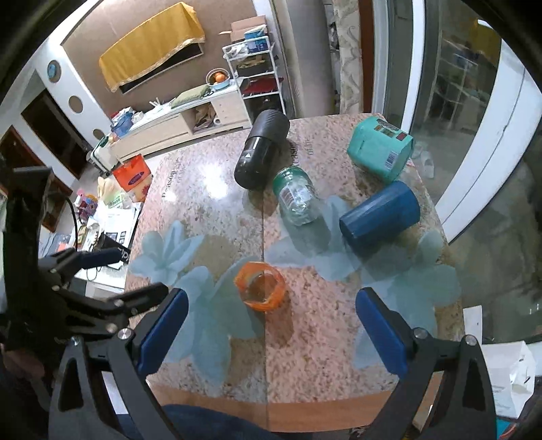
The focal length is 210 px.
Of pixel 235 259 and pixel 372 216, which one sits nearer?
pixel 372 216

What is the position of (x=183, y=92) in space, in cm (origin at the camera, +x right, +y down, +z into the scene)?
(-85.3, -131.7, 152.6)

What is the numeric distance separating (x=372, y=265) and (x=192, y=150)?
522mm

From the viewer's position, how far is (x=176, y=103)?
1.47m

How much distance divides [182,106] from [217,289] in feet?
5.96

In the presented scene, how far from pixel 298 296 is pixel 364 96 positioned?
157.1 centimetres

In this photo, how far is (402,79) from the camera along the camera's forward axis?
0.97 m

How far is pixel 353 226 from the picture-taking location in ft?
0.87

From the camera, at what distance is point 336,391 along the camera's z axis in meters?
0.22

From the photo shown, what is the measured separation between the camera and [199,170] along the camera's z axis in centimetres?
47.0

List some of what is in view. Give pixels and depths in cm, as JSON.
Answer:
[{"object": "fruit bowl", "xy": [219, 79], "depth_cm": 134.8}, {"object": "low cabinet", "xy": [176, 118], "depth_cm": 158.4}, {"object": "white shelf rack", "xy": [257, 68], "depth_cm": 115.0}, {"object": "stone tabletop", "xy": [210, 210], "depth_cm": 40.4}]

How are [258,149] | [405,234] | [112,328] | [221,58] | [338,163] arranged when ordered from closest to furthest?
1. [112,328]
2. [405,234]
3. [258,149]
4. [338,163]
5. [221,58]

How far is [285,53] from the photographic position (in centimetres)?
110.9

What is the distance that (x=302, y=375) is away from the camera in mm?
238

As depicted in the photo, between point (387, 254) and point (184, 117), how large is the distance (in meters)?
1.98

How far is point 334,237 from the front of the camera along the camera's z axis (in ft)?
1.06

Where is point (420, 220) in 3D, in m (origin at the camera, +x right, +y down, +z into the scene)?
(0.260, -0.017, 0.300)

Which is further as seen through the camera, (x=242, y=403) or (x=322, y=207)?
(x=322, y=207)
